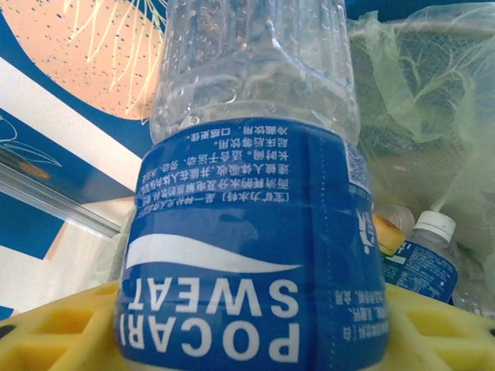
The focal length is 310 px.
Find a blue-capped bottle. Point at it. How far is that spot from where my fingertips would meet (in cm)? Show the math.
Where the fingertips would meet: at (250, 294), depth ≈ 9.4 cm
Blue-capped bottle: at (251, 272), depth ≈ 5.4 cm
Forward = object depth - fingertip depth = 5.4 - 9.4 = -4.0 cm
Right of the fingertips ≈ 0.0 cm
Down from the fingertips ≈ -1.8 cm
Straight-line distance = √(forward² + right² + down²) = √((-4.0)² + 0.0² + (-1.8)²) = 4.4 cm
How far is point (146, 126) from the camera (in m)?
0.37
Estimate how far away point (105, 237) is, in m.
0.80
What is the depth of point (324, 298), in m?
0.05
